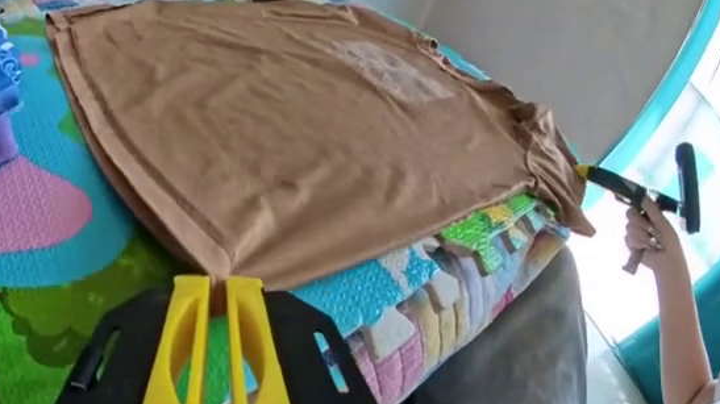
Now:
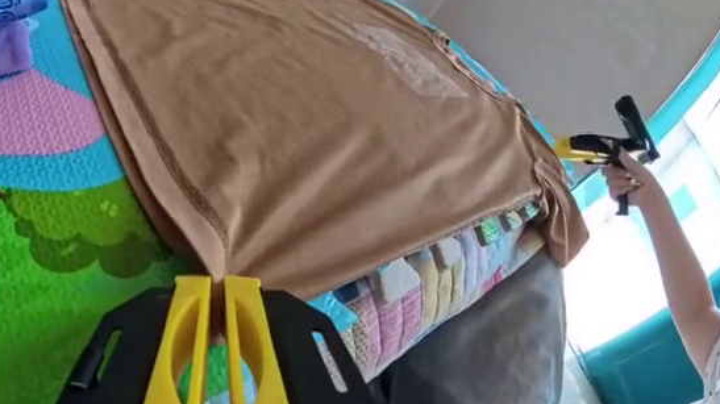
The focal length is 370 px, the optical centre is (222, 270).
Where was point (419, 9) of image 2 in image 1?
[408, 15]
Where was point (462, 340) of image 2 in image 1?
[479, 363]
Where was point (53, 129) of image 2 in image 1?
[41, 221]
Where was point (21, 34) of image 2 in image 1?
[2, 127]
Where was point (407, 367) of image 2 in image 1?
[426, 396]
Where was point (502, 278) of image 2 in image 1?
[514, 297]
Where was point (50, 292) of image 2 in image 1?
[47, 387]
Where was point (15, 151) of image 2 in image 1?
[7, 249]
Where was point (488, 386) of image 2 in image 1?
out of view
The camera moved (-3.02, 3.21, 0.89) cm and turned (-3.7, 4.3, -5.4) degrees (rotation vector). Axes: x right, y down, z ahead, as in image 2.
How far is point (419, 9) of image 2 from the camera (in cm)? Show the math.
Match in image 1: (408, 15)
Lens distortion: too large to triangulate
Depth ~ 133.5 cm
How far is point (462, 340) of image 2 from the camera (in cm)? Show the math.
Match in image 1: (479, 363)
Lens distortion: too large to triangulate
Depth ~ 45.4 cm
